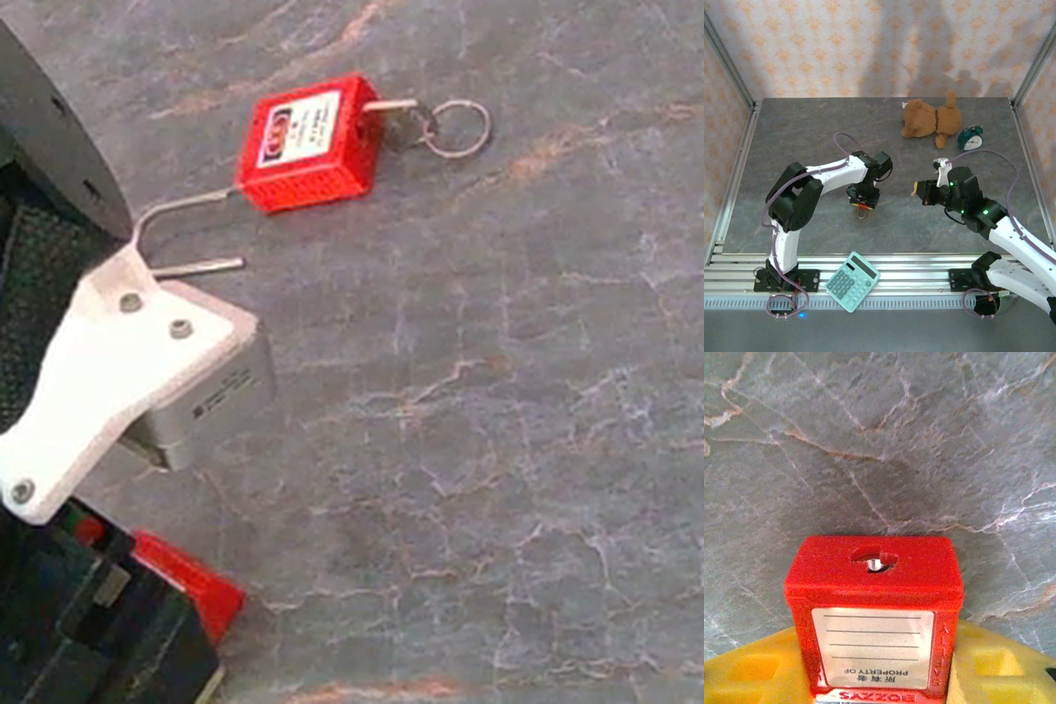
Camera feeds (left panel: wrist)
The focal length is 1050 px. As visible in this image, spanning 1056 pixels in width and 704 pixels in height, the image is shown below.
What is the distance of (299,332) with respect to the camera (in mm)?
355

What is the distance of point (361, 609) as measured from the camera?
0.295 m

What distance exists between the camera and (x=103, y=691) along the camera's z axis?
0.791 ft

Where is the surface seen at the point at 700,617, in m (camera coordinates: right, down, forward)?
(0.083, 0.064, 0.253)

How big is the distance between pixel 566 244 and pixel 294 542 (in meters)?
0.122

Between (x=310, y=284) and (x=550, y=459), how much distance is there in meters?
0.114

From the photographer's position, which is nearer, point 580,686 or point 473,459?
point 580,686

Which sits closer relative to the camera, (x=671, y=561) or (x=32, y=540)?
(x=32, y=540)

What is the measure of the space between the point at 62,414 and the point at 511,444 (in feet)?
0.417

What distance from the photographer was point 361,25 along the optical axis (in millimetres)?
413

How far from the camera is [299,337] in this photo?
13.96 inches

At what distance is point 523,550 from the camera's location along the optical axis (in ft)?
0.923

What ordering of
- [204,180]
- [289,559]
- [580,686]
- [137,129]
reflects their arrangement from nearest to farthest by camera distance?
[580,686], [289,559], [204,180], [137,129]

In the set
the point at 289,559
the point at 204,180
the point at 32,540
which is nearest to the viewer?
the point at 32,540

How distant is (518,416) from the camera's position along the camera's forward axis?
0.301 m

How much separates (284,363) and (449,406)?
0.066 meters

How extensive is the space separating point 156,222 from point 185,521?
135 mm

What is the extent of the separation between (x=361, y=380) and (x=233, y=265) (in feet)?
0.260

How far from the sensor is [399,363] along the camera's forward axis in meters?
0.330

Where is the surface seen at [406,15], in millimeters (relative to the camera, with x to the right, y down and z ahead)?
(20, -126, 404)

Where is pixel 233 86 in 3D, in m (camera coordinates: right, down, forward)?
(-0.049, -0.108, 0.434)

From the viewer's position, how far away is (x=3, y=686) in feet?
0.708

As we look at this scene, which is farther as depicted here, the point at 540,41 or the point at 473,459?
the point at 540,41
